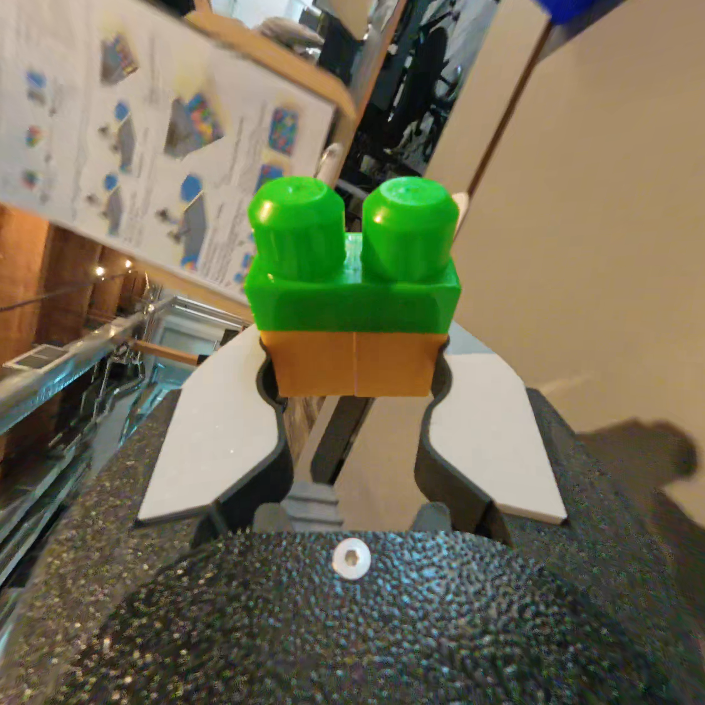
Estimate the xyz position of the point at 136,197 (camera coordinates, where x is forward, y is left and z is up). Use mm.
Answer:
(429, 298, 215)

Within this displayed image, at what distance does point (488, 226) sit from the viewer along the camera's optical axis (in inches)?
12.75

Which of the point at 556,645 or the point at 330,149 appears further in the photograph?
the point at 330,149

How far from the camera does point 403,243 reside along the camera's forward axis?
3.16 inches

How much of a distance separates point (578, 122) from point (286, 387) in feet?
1.088

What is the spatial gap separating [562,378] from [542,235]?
5.03 inches

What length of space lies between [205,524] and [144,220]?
0.514 meters

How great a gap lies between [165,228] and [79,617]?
506mm

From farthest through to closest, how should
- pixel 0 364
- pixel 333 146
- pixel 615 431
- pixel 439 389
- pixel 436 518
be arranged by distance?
pixel 0 364 → pixel 333 146 → pixel 615 431 → pixel 439 389 → pixel 436 518

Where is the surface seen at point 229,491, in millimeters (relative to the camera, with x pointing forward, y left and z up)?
(63, 25, -28)

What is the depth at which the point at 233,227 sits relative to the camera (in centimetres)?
44.2

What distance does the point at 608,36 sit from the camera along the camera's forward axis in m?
0.257

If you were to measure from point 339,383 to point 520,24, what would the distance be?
55.2cm

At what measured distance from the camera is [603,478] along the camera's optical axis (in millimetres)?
65

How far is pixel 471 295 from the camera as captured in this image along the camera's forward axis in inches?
12.34

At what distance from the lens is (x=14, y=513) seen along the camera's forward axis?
4.236 meters

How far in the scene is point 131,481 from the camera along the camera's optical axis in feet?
0.214

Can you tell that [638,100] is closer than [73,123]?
Yes

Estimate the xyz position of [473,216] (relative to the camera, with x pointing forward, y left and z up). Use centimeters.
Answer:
(35.3, -13.9, 15.6)

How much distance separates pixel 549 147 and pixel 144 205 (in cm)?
49.5

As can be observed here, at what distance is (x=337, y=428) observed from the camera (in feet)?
1.691

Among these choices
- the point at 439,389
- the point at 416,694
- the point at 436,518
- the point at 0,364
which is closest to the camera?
the point at 416,694
